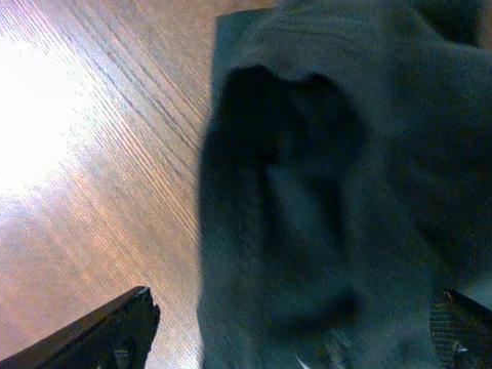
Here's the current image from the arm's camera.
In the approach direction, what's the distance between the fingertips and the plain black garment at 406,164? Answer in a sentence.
Moving straight along its axis, the tool tip reaches the level of the plain black garment at 406,164 after 0.100 m.
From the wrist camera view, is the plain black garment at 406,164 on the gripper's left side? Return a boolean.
false
